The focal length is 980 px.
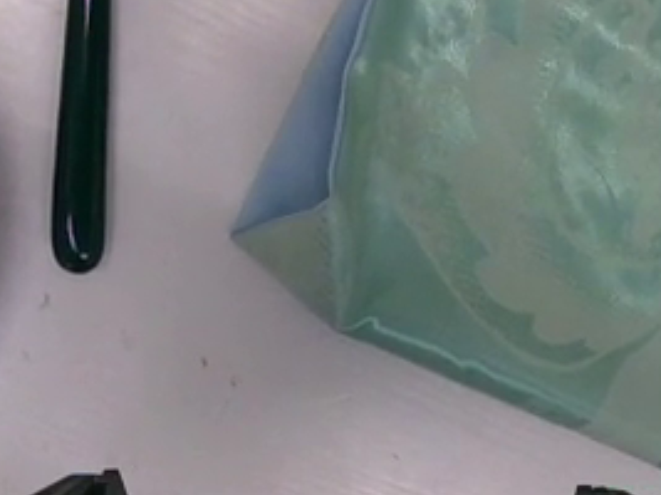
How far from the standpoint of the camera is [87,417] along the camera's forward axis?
309mm

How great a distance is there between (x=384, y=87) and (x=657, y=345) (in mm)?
132

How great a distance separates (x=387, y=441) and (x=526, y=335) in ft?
0.196

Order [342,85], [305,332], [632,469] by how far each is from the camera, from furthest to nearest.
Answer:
[632,469] → [305,332] → [342,85]

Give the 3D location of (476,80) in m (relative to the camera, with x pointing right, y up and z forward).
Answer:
(0.044, 0.049, 0.300)

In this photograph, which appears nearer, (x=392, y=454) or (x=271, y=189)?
(x=271, y=189)

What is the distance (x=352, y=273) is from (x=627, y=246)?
9.5cm

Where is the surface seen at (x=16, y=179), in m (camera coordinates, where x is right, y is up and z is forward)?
(-0.089, 0.018, 0.287)

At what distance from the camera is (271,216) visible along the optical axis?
0.298 meters

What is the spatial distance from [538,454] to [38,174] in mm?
192

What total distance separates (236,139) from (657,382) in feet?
0.551

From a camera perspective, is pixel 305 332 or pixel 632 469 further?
pixel 632 469

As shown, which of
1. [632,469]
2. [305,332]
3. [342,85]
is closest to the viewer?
[342,85]

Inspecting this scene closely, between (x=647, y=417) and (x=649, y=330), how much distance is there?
0.033 meters

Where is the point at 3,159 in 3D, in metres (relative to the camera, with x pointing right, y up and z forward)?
(-0.092, 0.024, 0.285)

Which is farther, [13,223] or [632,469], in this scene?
[632,469]

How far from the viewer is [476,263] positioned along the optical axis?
12.32 inches

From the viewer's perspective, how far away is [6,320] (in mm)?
296

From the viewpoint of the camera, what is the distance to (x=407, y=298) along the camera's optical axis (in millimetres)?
309

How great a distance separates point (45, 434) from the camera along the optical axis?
1.010 feet

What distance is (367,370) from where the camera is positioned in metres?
0.322

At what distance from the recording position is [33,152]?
0.286 meters

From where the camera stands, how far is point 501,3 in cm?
29.6
